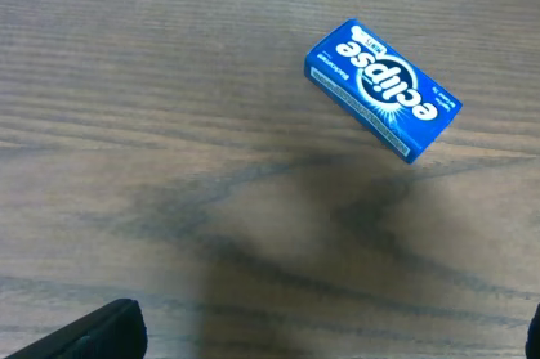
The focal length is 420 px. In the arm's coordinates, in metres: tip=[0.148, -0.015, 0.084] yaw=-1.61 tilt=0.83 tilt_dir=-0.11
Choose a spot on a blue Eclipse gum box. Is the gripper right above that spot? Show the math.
Blue Eclipse gum box: pixel (376, 85)
Where the gripper would land: (314, 331)
Offset right in the picture ≈ 0.028 m
Offset up in the picture ≈ 0.114 m
Picture right, in the arm's axes = (cos(yaw), sin(yaw)) = (cos(-1.61), sin(-1.61)) = (-0.039, -0.999)
Picture up, in the arm's axes = (-sin(yaw), cos(yaw)) = (0.999, -0.039)
Move = offset right · picture right + offset up · picture up = 0.028 · (-0.039, -0.999) + 0.114 · (0.999, -0.039) = (0.113, -0.032) m
New position = tip + move = (0.148, -0.015) + (0.113, -0.032) = (0.261, -0.047) m
Length of the move = √(0.113² + (-0.032)²) = 0.117 m
Lined up (within 0.02 m)? 0.117 ≥ 0.02, so no
